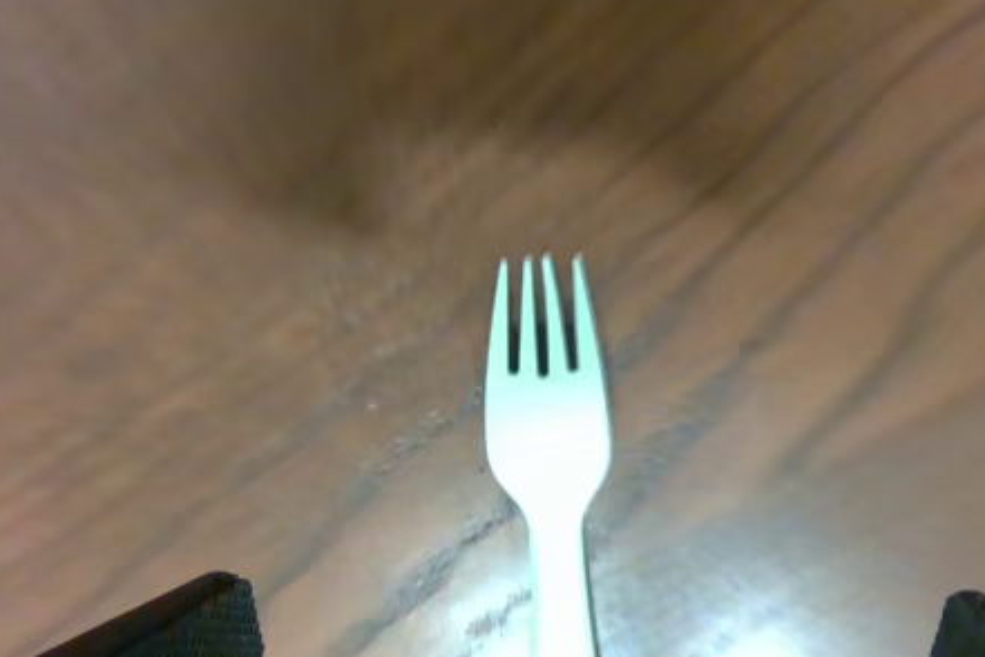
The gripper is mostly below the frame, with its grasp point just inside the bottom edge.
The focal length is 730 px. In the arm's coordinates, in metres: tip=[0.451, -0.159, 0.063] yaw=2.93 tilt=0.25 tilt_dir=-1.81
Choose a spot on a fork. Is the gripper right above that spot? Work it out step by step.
Fork: pixel (543, 398)
Spot straight below the gripper: (589, 469)
Error right in the picture ≈ -0.010 m
Error up in the picture ≈ 0.017 m
Picture right, in the arm's axes = (cos(yaw), sin(yaw)) = (cos(2.93), sin(2.93)) = (-0.978, 0.210)
Picture up, in the arm's axes = (-sin(yaw), cos(yaw)) = (-0.210, -0.978)
Move = error right · picture right + error up · picture up = -0.010 · (-0.978, 0.210) + 0.017 · (-0.210, -0.978) = (0.006, -0.019) m
Goal = tip + move = (0.451, -0.159) + (0.006, -0.019) = (0.457, -0.178) m
Length of the move = √(0.006² + (-0.019)²) = 0.01992 m
Lined up (within 0.02 m)? 0.01992 < 0.02, so yes
